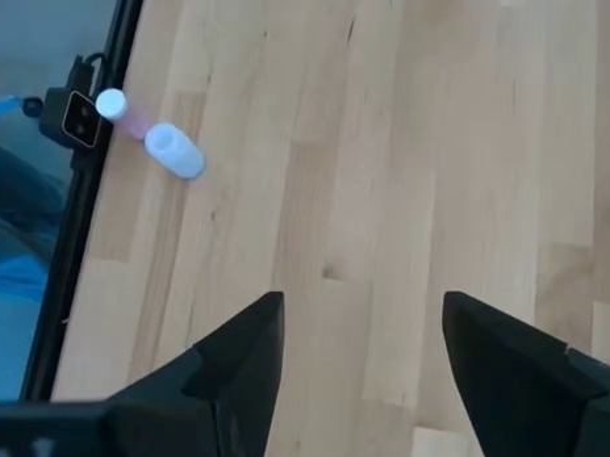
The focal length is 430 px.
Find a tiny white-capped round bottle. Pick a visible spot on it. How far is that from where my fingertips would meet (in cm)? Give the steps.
Where the fingertips would meet: at (362, 308), depth ≈ 10.9 cm
Tiny white-capped round bottle: at (168, 145), depth ≈ 36.5 cm
Ahead = object depth - fingertip depth = 36.5 - 10.9 = 25.6 cm
Right of the fingertips ≈ -13.9 cm
Down from the fingertips ≈ -9.5 cm
Straight-line distance = sqrt(ahead^2 + right^2 + down^2) = sqrt(25.6^2 + (-13.9)^2 + (-9.5)^2) = 30.6 cm
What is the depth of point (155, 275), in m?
0.407
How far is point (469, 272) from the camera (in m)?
0.382
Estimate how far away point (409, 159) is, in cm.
40.7
